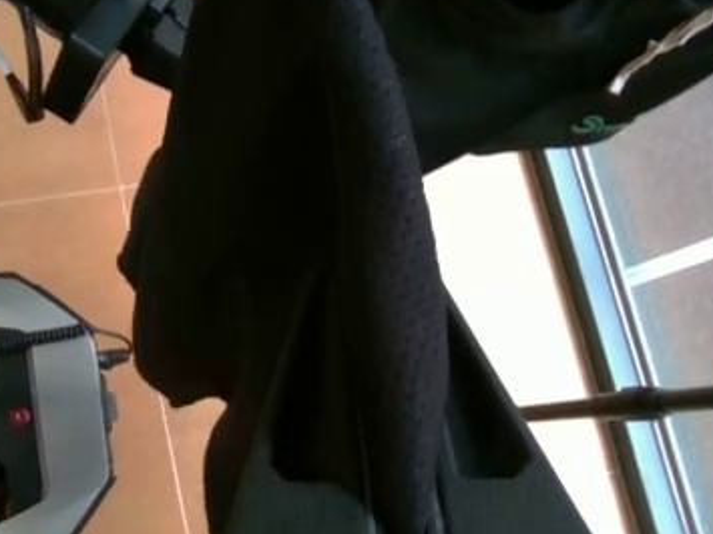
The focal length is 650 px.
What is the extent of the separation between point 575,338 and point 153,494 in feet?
3.331

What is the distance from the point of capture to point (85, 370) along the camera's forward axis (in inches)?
39.50

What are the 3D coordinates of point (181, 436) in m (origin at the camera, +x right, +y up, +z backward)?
(-0.363, -0.351, -1.294)

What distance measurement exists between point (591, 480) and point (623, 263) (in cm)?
51.0

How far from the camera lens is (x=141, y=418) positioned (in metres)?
1.278

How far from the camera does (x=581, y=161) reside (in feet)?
5.203

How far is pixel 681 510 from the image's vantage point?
1.472 m

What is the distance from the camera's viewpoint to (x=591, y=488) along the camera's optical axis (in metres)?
1.483

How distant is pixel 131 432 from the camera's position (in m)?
1.267

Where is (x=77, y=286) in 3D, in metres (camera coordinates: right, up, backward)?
(-0.569, -0.040, -1.276)

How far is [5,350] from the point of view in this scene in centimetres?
98.2

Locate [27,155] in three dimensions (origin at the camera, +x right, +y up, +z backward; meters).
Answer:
(-0.685, 0.230, -1.311)

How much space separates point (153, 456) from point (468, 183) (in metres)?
0.947

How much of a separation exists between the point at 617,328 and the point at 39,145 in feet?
4.412

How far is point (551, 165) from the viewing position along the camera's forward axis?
157.1 cm

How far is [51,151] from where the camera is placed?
4.348ft
